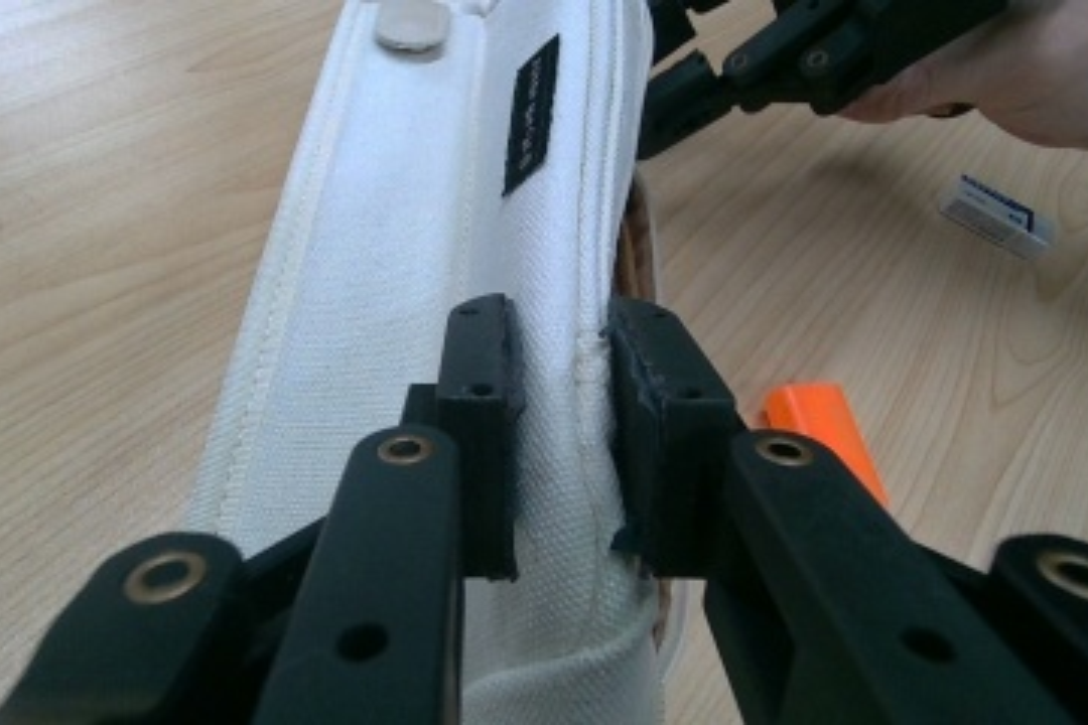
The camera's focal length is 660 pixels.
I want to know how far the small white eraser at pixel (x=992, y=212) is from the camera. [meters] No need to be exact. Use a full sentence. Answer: The range from the camera to the small white eraser at pixel (x=992, y=212) is 0.27 m.
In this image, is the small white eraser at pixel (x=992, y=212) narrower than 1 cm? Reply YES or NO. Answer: NO
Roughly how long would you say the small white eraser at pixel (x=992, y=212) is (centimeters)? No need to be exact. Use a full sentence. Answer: Measured end to end, the small white eraser at pixel (x=992, y=212) is approximately 5 cm.
